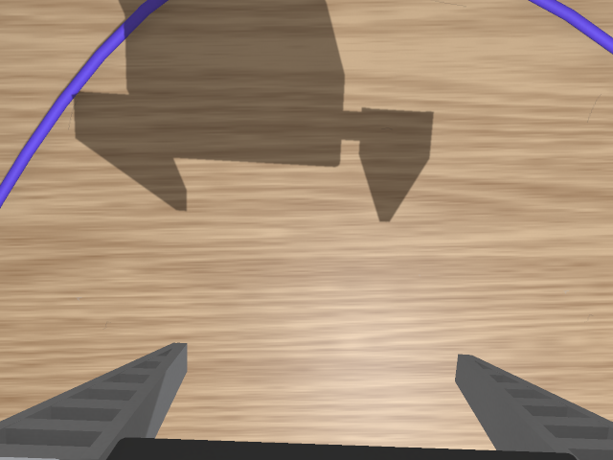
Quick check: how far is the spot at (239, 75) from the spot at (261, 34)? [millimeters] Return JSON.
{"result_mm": 21}

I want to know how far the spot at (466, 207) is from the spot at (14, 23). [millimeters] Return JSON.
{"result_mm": 231}

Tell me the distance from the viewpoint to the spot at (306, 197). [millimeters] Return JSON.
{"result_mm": 194}

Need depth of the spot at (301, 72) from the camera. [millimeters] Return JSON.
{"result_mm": 185}

